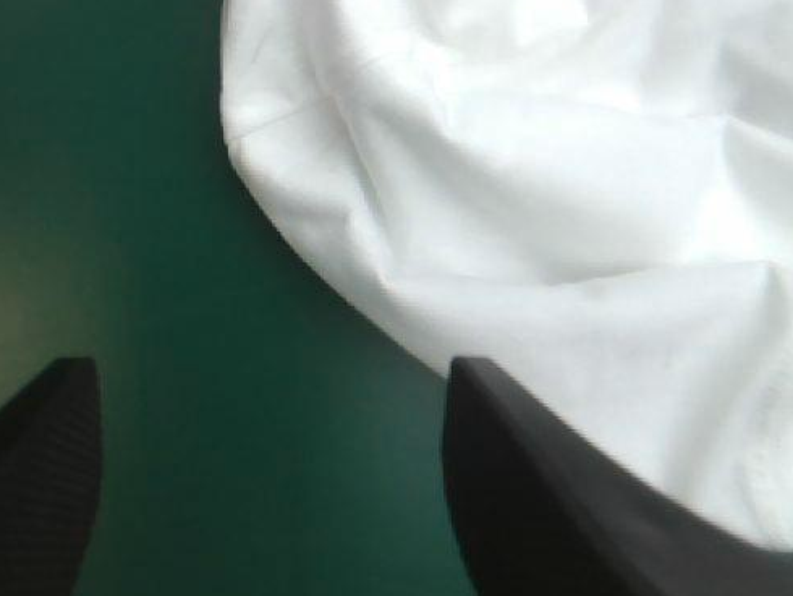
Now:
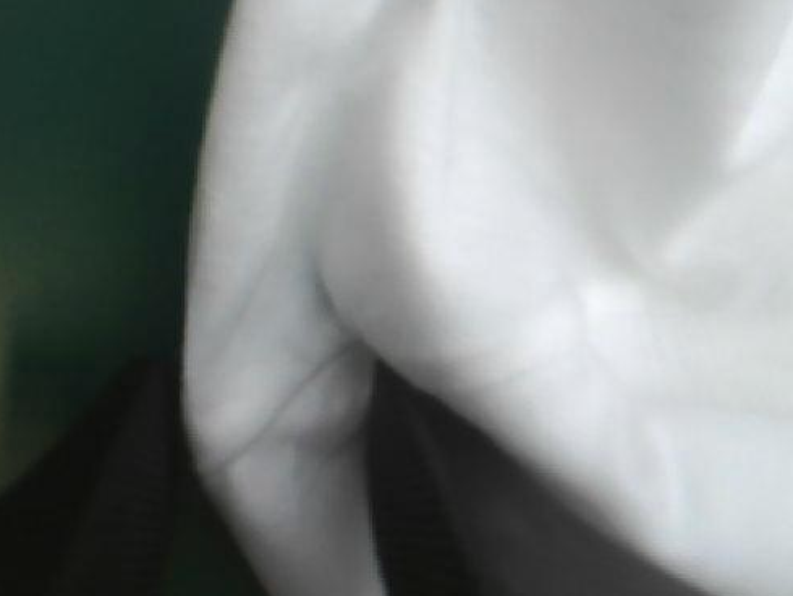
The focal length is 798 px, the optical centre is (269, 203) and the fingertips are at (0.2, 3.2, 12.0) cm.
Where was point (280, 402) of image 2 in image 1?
[275, 116]
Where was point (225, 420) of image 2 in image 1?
[242, 113]
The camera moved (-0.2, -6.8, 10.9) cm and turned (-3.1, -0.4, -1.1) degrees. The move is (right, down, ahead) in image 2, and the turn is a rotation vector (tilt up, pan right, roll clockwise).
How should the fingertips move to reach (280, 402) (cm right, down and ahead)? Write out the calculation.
In image 1: (275, 116)
Lens distortion: small
Without the rotation = (275, 116) rotated by (3.1, 0.4, 1.1) degrees = (283, 72)
Shift in y = 72 − 402 = -330 px
Pixels from centre = 72 − 203 = -131 px
Depth = (focal length × move down − pixels from centre × move ahead) ÷ shift = (798 × (-6.8) − (-131) × 10.9) ÷ (-330) = (-5426.4 − (-1427.9)) ÷ (-330) = -3998.5 ÷ (-330) = 12.1 cm
Right of the camera = (x − centre x) × depth ÷ focal length = (280 − 269) × 12.1 ÷ 798 = 0.2 cm
Down from the camera = (y − centre y) × depth ÷ focal length = (402 − 203) × 12.1 ÷ 798 = 3.0 cm
From the fingertips = (right, down, depth) − fingertips = (0.2, 3.0, 12.1) − (0.2, 3.2, 12.0) = (0.0, -0.2, 0.1) cm
Between the fingers? yes
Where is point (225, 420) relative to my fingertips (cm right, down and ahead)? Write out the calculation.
In image 1: (242, 113)
Lens distortion: small
Without the rotation = (242, 113) rotated by (3.1, 0.4, 1.1) degrees = (250, 69)
Shift in y = 69 − 420 = -351 px
Pixels from centre = 69 − 203 = -134 px
Depth = (focal length × move down − pixels from centre × move ahead) ÷ shift = (798 × (-6.8) − (-134) × 10.9) ÷ (-351) = (-5426.4 − (-1460.6)) ÷ (-351) = -3965.8 ÷ (-351) = 11.3 cm
Right of the camera = (x − centre x) × depth ÷ focal length = (225 − 269) × 11.3 ÷ 798 = -0.6 cm
Down from the camera = (y − centre y) × depth ÷ focal length = (420 − 203) × 11.3 ÷ 798 = 3.1 cm
From the fingertips = (right, down, depth) − fingertips = (-0.6, 3.1, 11.3) − (0.2, 3.2, 12.0) = (-0.8, -0.1, -0.7) cm
Between the fingers? yes
